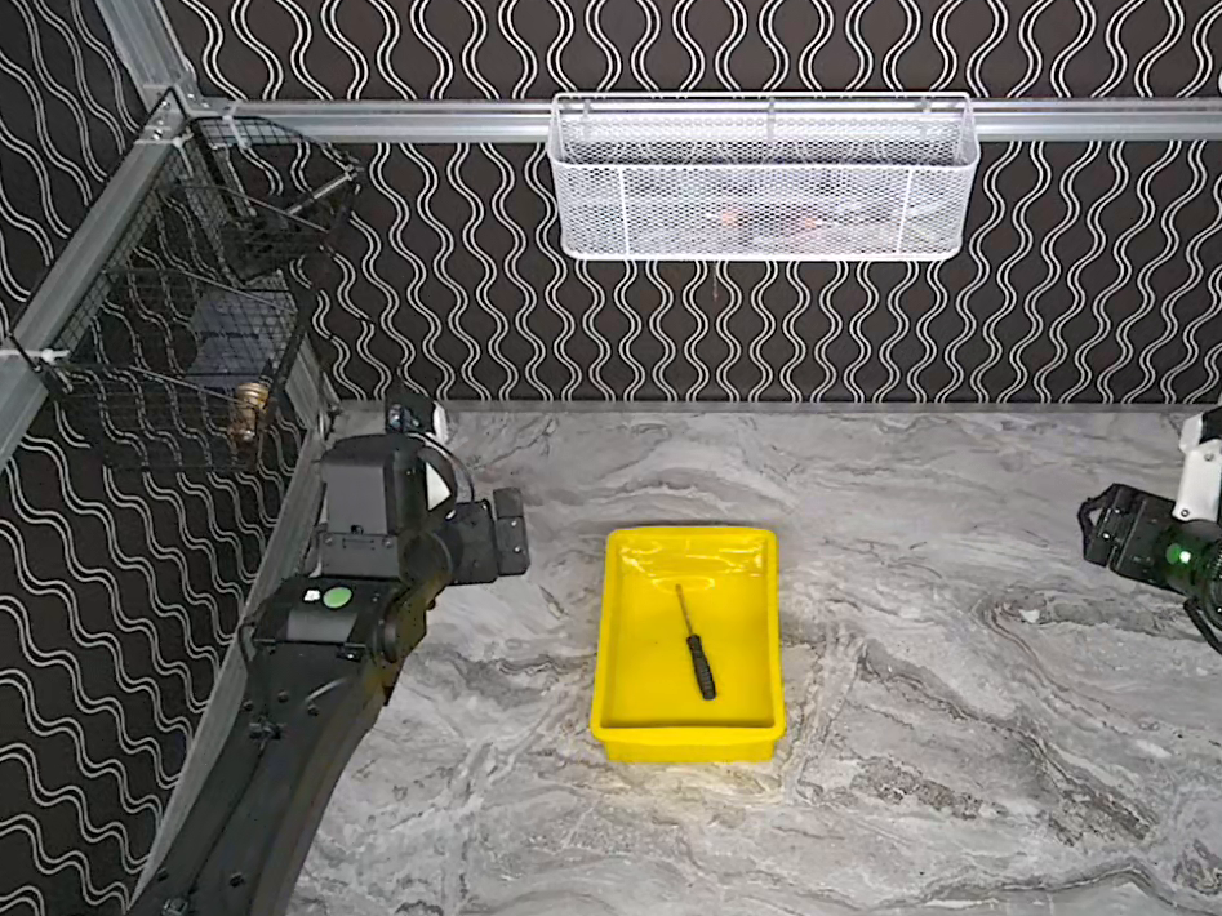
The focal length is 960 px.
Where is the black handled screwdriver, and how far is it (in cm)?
(706, 687), 96.5 cm
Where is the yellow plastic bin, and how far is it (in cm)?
(648, 705), 95.9 cm
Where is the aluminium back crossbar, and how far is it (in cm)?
(285, 120), 93.8 cm
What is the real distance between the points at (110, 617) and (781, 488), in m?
0.690
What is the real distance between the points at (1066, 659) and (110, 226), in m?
0.984
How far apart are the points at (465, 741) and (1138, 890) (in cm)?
64.2
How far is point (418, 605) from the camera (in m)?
0.598
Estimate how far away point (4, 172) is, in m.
0.721
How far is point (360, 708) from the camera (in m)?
0.535
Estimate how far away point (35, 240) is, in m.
0.765
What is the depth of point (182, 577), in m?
0.966
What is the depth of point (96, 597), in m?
0.840
